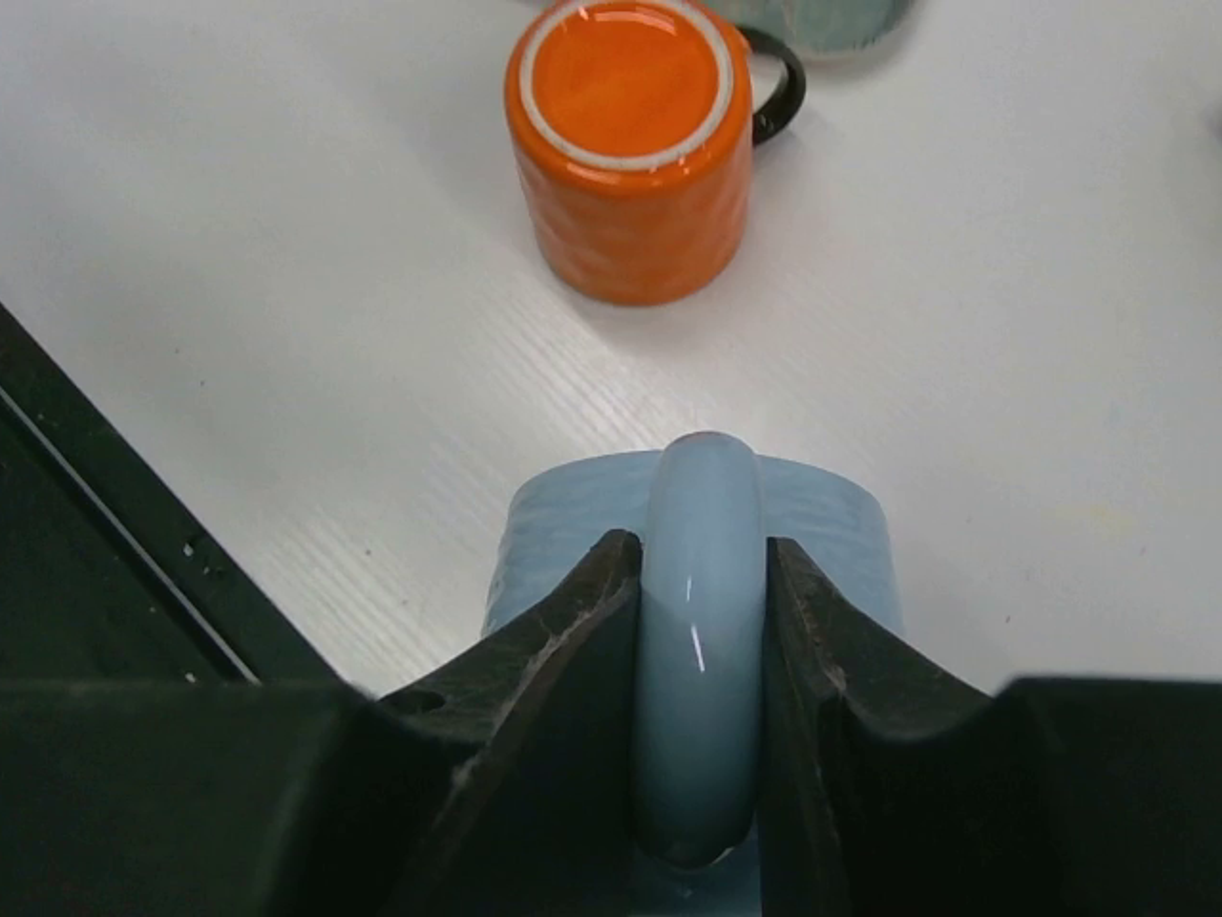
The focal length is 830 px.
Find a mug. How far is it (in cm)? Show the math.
Location: (638, 125)
Edges: (505, 89), (746, 195)
Apparent size = √((746 − 505)² + (195 − 89)²) = 263 px
Real size ≈ 8.9 cm
Depth = focal length × real size ÷ apparent size = 830 × 8.9 ÷ 263 = 28.1 cm
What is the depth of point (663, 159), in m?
0.258
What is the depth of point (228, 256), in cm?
33.7
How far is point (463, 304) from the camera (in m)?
0.334
